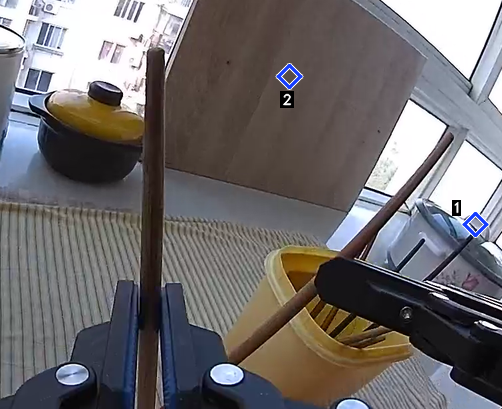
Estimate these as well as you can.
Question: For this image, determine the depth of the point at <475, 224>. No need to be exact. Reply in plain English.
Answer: From the lens, the point at <475, 224> is about 0.74 m away.

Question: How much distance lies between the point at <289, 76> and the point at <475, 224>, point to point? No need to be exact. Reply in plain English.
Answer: The direct distance between the point at <289, 76> and the point at <475, 224> works out to 0.47 m.

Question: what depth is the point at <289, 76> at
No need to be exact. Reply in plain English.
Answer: The point at <289, 76> lies at roughly 0.71 m from the camera.

